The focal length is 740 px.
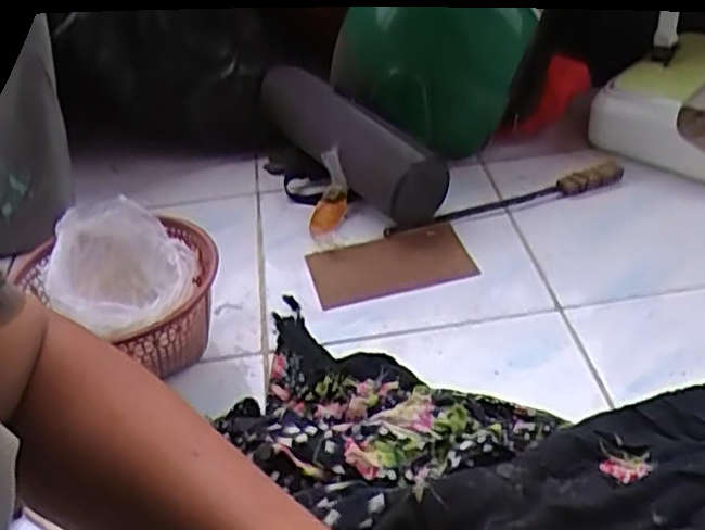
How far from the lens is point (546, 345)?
71.4 centimetres

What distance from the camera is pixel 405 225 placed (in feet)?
3.028

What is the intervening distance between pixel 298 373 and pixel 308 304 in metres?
0.115

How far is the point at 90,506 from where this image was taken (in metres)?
0.320

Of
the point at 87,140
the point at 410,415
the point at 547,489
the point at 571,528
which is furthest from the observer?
the point at 87,140

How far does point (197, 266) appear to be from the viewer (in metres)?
0.739

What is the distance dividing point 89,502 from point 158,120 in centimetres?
82.9

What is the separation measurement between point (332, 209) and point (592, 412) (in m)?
0.435

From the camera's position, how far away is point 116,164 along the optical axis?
107.4 cm

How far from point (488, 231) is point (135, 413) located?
621 mm

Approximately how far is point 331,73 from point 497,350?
1.660 ft

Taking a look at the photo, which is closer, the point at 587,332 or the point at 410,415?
the point at 410,415

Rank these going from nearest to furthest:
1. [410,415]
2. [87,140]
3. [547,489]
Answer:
[547,489] < [410,415] < [87,140]

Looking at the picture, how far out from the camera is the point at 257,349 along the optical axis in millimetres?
763

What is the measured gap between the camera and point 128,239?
0.761m

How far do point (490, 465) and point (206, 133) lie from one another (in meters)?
0.700

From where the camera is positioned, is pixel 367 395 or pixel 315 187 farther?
pixel 315 187

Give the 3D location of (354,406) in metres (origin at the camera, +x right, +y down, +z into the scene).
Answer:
(0.001, 0.125, 0.657)

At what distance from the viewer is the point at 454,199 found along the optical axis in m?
1.055

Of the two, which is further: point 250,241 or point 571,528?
point 250,241

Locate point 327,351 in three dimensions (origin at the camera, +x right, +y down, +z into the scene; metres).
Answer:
(-0.026, 0.086, 0.743)

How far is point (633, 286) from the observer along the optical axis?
2.803 ft

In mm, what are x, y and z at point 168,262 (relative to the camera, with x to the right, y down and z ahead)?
(-182, -3, 735)
